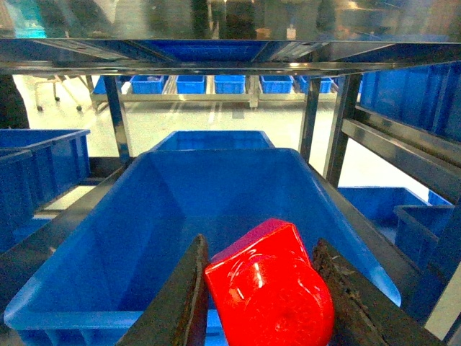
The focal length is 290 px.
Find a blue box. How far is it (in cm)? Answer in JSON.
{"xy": [180, 140], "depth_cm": 103.8}
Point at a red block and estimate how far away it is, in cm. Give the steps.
Location: (272, 300)
Edges: (217, 310), (318, 275)
Span in pixels = sqrt((318 - 217)**2 + (310 - 275)**2) = 107 px
Real span ~ 2.8 cm
Distance from the camera = focal length * real span / span in pixels = 290 * 2.8 / 107 = 7.6 cm
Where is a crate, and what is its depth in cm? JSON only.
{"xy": [103, 277], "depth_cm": 37.0}
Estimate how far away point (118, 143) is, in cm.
102.2
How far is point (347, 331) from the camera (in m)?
0.074
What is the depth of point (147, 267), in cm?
50.8
